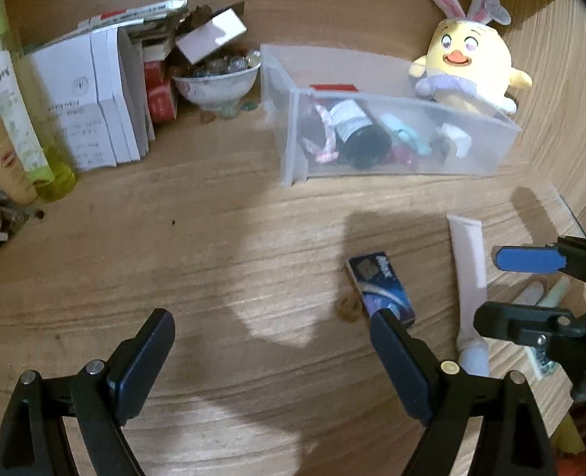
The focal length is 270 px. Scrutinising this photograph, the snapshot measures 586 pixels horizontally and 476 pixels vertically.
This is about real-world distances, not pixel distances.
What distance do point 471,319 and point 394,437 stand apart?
0.085 m

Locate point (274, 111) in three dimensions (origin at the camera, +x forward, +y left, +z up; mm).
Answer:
(223, 15, 114)

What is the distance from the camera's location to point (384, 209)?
197 mm

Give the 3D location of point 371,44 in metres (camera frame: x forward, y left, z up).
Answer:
(0.335, -0.133, 0.309)

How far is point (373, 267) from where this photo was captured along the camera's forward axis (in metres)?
0.153

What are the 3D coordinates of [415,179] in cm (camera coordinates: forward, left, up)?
(22.6, -11.4, 5.4)

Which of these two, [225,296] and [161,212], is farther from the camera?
[161,212]

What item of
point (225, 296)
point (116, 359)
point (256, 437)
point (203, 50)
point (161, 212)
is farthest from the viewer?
point (203, 50)

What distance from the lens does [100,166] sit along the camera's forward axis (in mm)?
207

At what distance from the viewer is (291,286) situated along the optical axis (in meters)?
0.151

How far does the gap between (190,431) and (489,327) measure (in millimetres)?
153

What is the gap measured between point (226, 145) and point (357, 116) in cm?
12.9

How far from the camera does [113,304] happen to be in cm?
13.1

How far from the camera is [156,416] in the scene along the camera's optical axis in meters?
0.097

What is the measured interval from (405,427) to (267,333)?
0.295ft

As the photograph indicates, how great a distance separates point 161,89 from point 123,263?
183 millimetres

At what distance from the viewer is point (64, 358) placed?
0.103m

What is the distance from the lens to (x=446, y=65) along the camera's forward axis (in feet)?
0.959

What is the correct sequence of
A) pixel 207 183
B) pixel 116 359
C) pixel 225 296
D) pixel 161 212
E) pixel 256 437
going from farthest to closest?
pixel 207 183 → pixel 161 212 → pixel 225 296 → pixel 256 437 → pixel 116 359

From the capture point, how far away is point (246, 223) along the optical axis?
0.179 m

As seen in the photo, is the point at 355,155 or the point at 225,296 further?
the point at 355,155

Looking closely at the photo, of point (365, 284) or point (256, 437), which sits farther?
point (365, 284)

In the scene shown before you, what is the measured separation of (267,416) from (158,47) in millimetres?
300
